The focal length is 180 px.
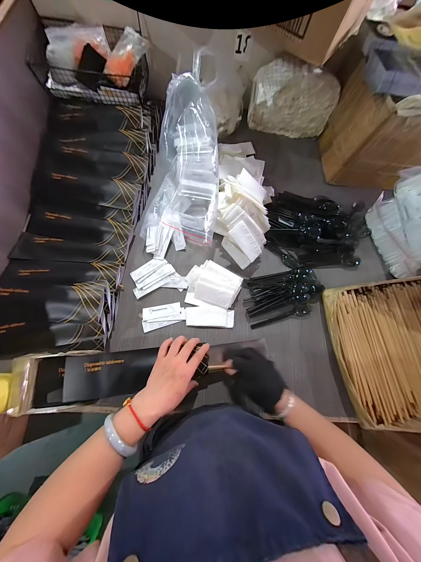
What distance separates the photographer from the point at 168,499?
18.5 cm

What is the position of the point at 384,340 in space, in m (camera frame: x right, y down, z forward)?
(0.406, 0.138, 0.425)

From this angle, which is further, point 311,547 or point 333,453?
point 333,453

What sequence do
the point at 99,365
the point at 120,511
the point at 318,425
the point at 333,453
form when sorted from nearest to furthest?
the point at 120,511, the point at 333,453, the point at 318,425, the point at 99,365

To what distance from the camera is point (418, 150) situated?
0.483m

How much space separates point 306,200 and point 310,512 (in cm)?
60.7

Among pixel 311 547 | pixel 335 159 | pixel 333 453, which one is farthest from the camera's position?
pixel 335 159

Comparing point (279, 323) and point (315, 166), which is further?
point (315, 166)

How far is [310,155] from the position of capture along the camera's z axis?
636 millimetres

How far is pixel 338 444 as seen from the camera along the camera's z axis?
28.7 cm

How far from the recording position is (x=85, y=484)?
0.239 metres

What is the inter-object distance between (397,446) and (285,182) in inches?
34.28

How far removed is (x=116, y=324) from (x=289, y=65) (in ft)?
2.803

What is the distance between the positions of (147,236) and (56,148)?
0.350 meters

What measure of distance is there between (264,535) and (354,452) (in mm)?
216

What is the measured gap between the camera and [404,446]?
0.523 meters

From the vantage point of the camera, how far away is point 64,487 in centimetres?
23.2

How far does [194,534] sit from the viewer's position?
161mm

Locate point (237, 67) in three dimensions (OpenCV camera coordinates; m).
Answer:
(0.082, -0.646, 0.551)

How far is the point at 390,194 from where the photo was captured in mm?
515

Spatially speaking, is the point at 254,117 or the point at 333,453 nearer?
the point at 333,453

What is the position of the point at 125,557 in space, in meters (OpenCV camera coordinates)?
(-0.072, 0.232, 0.153)

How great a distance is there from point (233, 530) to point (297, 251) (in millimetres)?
521
